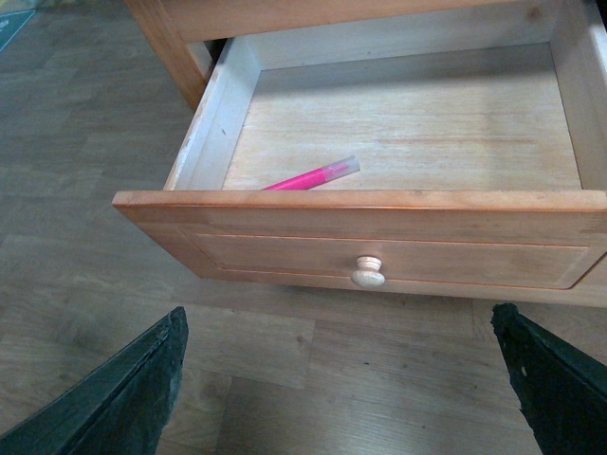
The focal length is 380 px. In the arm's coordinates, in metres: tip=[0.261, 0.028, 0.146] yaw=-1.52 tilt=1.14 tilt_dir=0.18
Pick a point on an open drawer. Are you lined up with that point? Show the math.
Open drawer: at (379, 242)
Where the gripper would land if it went straight down: (403, 453)
Gap right in the picture: about 0.011 m (as if seen from straight overhead; perspective puts the point's pixel left of the landing spot)
Gap up in the picture: about 0.102 m
Picture right, in the arm's axes = (cos(yaw), sin(yaw)) = (cos(-1.52), sin(-1.52)) = (0.051, -0.999)
Picture up, in the arm's axes = (-sin(yaw), cos(yaw)) = (0.999, 0.051)
Move = gap right * picture right + gap up * picture up = 0.011 * (0.051, -0.999) + 0.102 * (0.999, 0.051) = (0.102, -0.006) m
New position = tip + move = (0.261, 0.028) + (0.102, -0.006) = (0.363, 0.022) m
Distance to move = sqrt(0.102^2 + (-0.006)^2) = 0.102 m
Lined up (within 0.02 m)? 0.102 >= 0.02, so no
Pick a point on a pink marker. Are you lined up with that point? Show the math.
Pink marker: at (312, 176)
Where the gripper would land if it went straight down: (403, 453)
Gap right in the picture: about -0.047 m
Gap up in the picture: about 0.214 m
Picture right, in the arm's axes = (cos(yaw), sin(yaw)) = (cos(-1.52), sin(-1.52)) = (0.051, -0.999)
Picture up, in the arm's axes = (-sin(yaw), cos(yaw)) = (0.999, 0.051)
Move = gap right * picture right + gap up * picture up = -0.047 * (0.051, -0.999) + 0.214 * (0.999, 0.051) = (0.211, 0.058) m
New position = tip + move = (0.261, 0.028) + (0.211, 0.058) = (0.472, 0.086) m
Distance to move = sqrt(0.211^2 + 0.058^2) = 0.219 m
Lined up (within 0.02 m)? 0.219 >= 0.02, so no
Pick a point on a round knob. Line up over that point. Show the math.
Round knob: at (369, 271)
Where the gripper would land if it went straight down: (403, 453)
Gap right in the picture: about 0.001 m
Gap up in the picture: about 0.092 m
Picture right, in the arm's axes = (cos(yaw), sin(yaw)) = (cos(-1.52), sin(-1.52)) = (0.051, -0.999)
Picture up, in the arm's axes = (-sin(yaw), cos(yaw)) = (0.999, 0.051)
Move = gap right * picture right + gap up * picture up = 0.001 * (0.051, -0.999) + 0.092 * (0.999, 0.051) = (0.092, 0.004) m
New position = tip + move = (0.261, 0.028) + (0.092, 0.004) = (0.353, 0.032) m
Distance to move = sqrt(0.092^2 + 0.004^2) = 0.092 m
Lined up already (within 0.02 m)? 0.092 >= 0.02, so no
